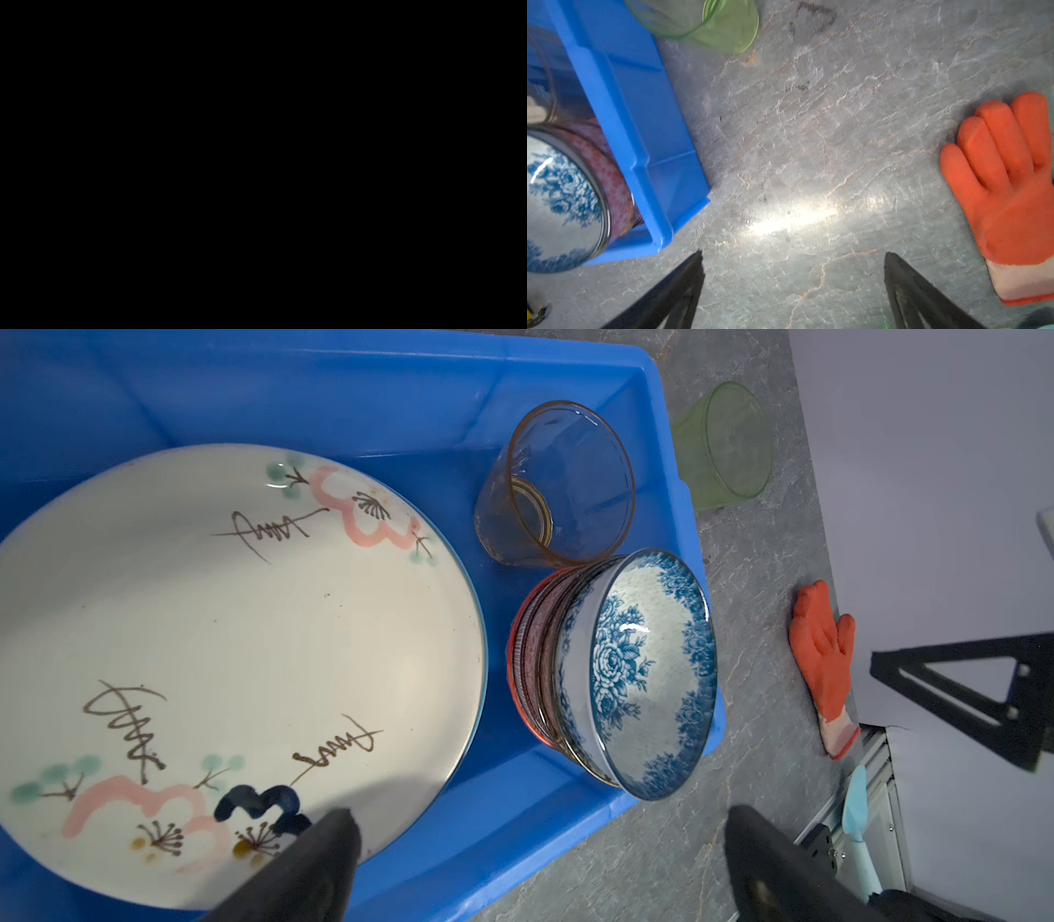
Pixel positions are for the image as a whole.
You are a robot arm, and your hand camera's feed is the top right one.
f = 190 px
Prompt: For the next grasp on the orange glove seen at (1006, 185), shift left or shift right?
Response: That's right.

Prompt: Robot, how far forward along the tool axis is the orange glove seen at (1006, 185) from your fingertips, in centimetres? Round it.
Response: Estimated 8cm.

